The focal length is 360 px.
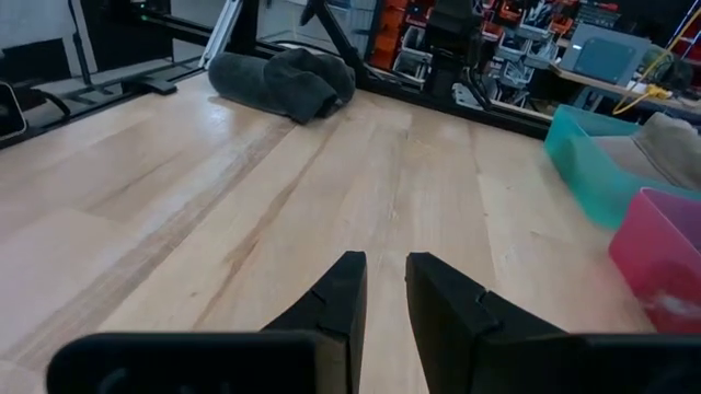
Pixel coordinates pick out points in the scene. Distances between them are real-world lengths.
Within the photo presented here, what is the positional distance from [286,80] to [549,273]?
37.4 cm

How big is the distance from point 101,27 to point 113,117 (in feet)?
8.60

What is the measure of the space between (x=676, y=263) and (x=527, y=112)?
46.6cm

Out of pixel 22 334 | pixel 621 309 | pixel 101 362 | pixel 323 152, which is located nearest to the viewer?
pixel 101 362

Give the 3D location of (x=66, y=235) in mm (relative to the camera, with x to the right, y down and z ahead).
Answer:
(-191, 23, 235)

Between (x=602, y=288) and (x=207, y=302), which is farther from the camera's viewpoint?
(x=602, y=288)

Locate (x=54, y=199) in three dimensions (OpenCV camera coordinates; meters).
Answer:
(-0.219, -0.001, 0.259)

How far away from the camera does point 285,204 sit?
12.38 inches

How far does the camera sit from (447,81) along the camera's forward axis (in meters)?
0.60

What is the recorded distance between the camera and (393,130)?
1.670 ft

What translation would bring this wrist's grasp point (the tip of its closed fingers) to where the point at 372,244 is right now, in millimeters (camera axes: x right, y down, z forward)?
(5, 17, 185)

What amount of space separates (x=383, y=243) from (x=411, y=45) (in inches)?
93.18

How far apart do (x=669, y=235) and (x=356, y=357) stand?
328mm

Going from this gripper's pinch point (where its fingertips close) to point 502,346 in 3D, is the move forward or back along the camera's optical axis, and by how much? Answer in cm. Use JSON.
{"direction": "back", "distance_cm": 5.6}

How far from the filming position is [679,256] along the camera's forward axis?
0.881 feet

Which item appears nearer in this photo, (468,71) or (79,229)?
(79,229)

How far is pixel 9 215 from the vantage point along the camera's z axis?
0.24 meters

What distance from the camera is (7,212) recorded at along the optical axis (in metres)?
0.24

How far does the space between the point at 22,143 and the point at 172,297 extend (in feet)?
0.74

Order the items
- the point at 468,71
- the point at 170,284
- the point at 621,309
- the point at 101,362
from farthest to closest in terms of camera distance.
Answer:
the point at 468,71 > the point at 621,309 > the point at 170,284 > the point at 101,362

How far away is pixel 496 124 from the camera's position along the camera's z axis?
2.022 feet

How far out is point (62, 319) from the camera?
18.9 cm

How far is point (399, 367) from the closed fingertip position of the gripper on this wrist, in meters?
0.13

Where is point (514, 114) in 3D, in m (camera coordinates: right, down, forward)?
(0.289, -0.156, 0.641)

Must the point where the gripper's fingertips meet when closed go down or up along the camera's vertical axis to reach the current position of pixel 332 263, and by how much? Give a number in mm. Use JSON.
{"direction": "down", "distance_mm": 28}

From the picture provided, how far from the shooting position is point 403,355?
0.706ft
